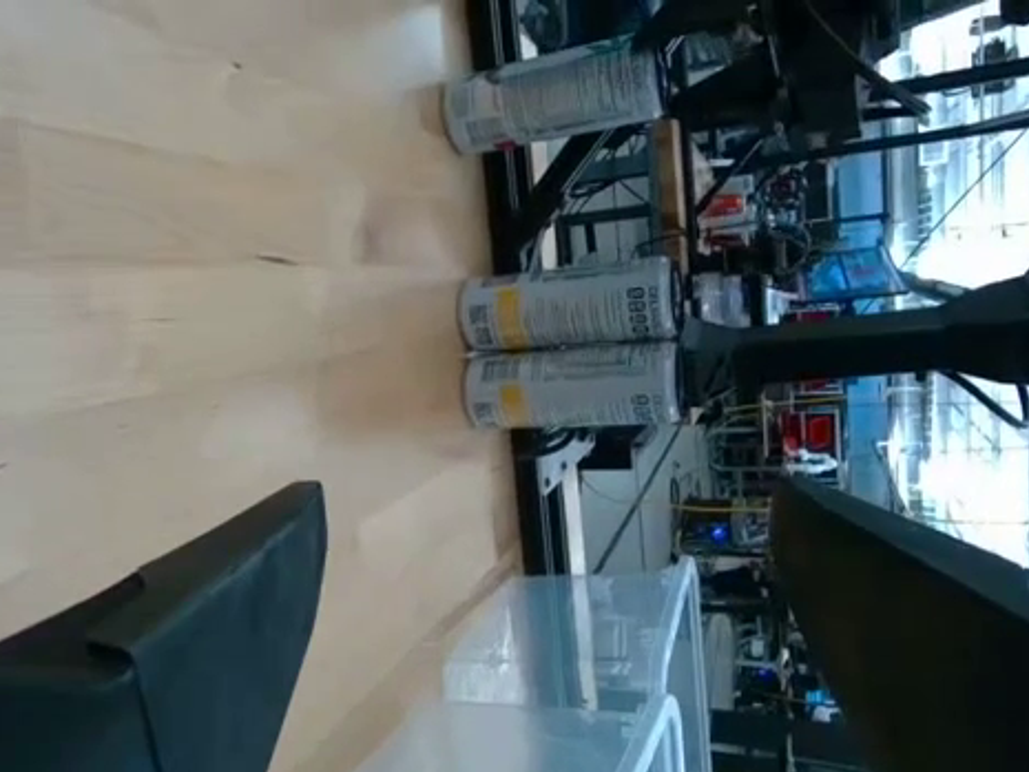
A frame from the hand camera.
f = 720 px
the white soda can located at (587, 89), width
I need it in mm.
54 millimetres
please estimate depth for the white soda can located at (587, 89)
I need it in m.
0.485 metres
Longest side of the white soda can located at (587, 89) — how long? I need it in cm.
15.3 centimetres
